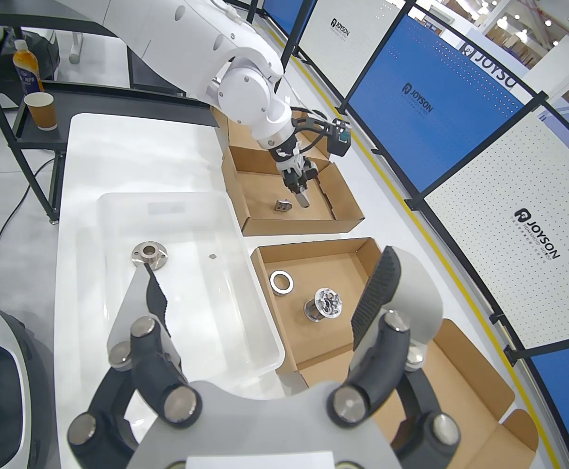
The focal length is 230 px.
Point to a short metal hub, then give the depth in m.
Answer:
(321, 303), 0.386 m

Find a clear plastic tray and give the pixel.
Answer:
(169, 195)

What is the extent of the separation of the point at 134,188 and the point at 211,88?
9.85 inches

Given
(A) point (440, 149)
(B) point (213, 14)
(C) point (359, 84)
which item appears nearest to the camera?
(B) point (213, 14)

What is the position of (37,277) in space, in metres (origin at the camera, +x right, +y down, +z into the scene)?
(-0.923, 0.162, 0.773)

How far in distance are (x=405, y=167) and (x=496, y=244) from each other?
484 mm

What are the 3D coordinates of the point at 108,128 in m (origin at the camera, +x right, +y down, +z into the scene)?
(-0.383, -0.228, 0.471)

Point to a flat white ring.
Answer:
(282, 281)

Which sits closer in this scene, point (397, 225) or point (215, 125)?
point (215, 125)

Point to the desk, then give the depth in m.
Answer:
(122, 132), 0.482 m

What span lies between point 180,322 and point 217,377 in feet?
0.313

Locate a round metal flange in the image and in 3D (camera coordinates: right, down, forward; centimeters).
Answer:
(150, 252), at (-22.1, 3.3, 36.7)

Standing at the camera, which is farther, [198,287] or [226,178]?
[226,178]

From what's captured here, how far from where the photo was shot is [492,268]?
832mm

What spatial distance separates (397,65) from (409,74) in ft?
0.276

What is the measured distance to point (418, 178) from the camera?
1.040 metres

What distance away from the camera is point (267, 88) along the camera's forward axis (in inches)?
11.81

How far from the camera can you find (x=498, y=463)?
27.8cm

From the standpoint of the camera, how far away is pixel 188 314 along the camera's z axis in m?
0.344

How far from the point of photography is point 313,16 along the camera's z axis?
1.328 meters

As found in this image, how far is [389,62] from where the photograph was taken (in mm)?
1081

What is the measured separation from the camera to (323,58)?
4.409 ft
